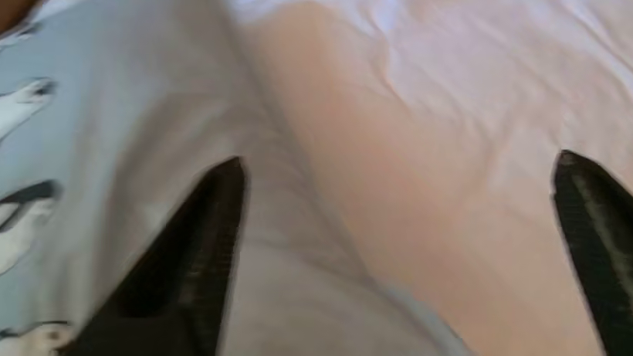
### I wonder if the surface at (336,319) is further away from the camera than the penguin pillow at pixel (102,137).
No

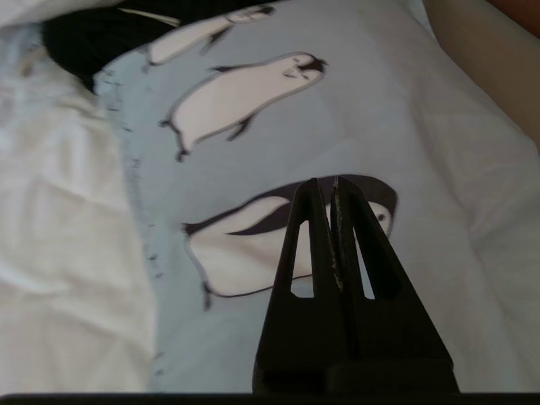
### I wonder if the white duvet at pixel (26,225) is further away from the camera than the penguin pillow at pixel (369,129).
Yes

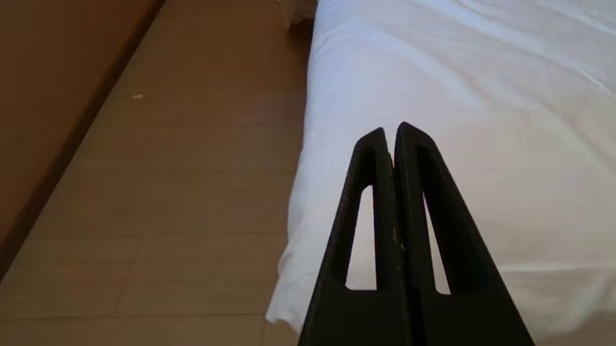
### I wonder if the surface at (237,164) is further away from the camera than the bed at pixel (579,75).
Yes

